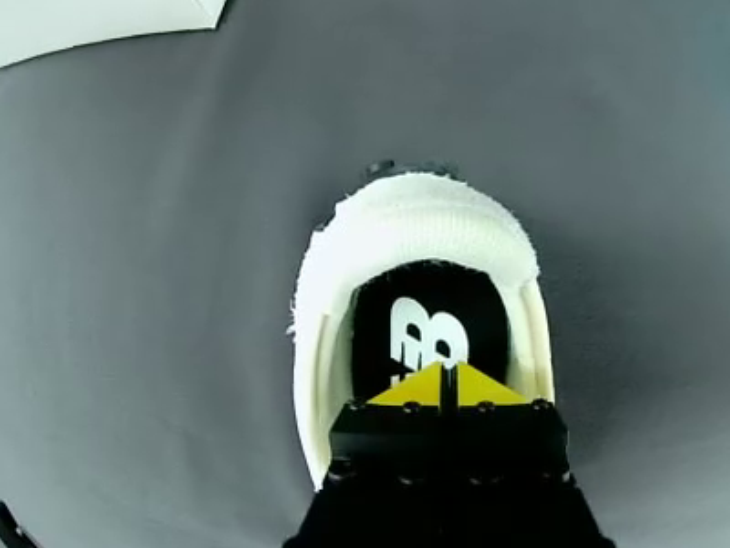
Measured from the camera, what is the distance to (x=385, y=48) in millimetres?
172

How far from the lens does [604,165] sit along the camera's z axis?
0.169 metres

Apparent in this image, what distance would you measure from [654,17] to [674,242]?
6.10 inches

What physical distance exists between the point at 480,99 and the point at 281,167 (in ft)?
0.345

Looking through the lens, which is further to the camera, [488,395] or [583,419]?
[583,419]

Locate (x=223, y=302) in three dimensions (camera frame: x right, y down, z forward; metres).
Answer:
(-0.074, 0.016, 0.190)

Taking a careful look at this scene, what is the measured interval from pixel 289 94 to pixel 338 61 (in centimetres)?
3.0

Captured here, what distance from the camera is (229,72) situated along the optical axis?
0.180m

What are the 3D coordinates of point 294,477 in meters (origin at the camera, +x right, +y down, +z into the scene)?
(-0.045, 0.116, 0.195)

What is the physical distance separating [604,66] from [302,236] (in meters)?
0.193

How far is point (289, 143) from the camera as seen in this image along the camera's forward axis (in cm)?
18.0

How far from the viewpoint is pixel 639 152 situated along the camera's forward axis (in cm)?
16.6

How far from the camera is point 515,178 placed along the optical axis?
6.83 inches

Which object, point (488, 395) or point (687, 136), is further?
point (687, 136)

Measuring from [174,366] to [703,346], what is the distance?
322mm

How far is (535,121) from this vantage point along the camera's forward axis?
0.557 feet

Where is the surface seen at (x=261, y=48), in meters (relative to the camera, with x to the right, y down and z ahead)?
(-0.062, -0.117, 0.177)

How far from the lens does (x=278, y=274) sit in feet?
0.610

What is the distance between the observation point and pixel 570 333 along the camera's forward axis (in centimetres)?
17.8

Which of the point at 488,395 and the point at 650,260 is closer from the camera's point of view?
the point at 488,395

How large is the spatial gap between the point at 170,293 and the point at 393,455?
0.164 meters
